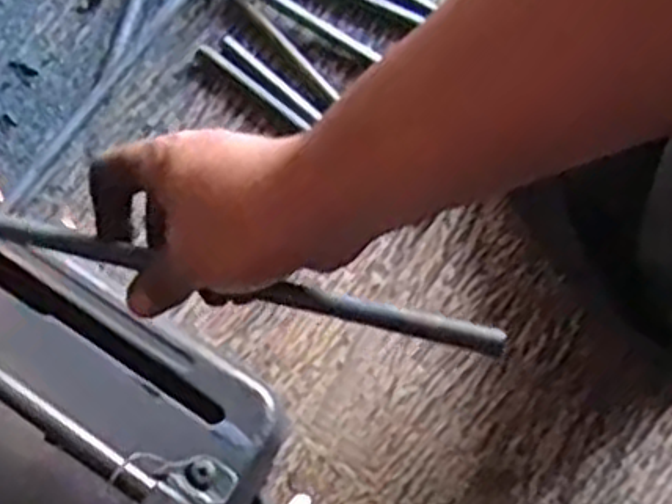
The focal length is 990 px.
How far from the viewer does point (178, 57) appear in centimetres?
77.4

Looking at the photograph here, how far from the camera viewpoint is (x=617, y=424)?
713 mm

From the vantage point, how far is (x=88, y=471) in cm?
61.7

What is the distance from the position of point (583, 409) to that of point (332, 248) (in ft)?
1.26

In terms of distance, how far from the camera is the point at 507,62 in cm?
31.9

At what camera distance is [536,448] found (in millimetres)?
704

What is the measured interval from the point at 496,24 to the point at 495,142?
4.6 centimetres

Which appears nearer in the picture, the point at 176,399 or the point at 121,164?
the point at 121,164

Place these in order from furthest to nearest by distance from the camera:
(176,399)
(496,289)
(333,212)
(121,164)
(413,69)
(496,289) → (176,399) → (121,164) → (333,212) → (413,69)

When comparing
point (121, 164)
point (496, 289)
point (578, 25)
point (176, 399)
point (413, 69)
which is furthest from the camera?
point (496, 289)

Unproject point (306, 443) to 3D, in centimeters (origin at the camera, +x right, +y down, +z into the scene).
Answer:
(-2.1, 13.2, 70.0)

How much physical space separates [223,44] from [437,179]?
0.45 m

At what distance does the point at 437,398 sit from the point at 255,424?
14.4 centimetres

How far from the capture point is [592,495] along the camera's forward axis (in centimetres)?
69.6

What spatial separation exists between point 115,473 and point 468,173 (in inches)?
13.33

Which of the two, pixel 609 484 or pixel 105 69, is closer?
pixel 609 484

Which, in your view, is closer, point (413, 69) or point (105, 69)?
point (413, 69)

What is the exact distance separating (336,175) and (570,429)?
0.41m

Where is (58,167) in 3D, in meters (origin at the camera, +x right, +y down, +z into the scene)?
(-0.214, -0.065, 0.751)

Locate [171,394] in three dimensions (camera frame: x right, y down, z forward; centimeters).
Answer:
(-10.5, 9.1, 63.8)

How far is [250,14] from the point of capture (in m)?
0.78

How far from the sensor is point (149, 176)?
0.43 meters

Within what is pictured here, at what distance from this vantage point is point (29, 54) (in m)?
0.78
